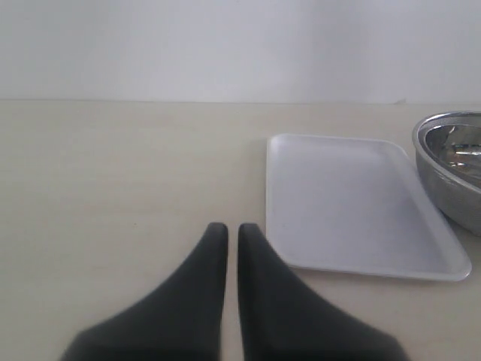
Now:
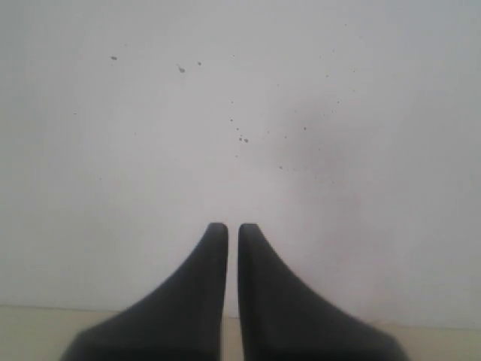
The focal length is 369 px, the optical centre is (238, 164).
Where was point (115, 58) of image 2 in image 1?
out of view
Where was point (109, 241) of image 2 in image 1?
[125, 15]
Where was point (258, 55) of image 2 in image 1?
out of view
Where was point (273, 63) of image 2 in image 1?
out of view
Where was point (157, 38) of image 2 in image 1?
out of view
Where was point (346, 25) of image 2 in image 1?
out of view
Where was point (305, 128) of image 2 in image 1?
out of view
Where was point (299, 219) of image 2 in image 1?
out of view
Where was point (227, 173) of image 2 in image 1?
out of view
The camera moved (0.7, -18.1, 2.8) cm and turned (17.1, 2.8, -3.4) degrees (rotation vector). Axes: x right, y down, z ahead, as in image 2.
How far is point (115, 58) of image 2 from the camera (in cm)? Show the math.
Match in image 1: out of view, so can't triangulate
Depth ~ 49.9 cm
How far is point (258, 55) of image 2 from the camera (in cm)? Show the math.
Match in image 1: out of view, so can't triangulate
Depth ~ 51.0 cm
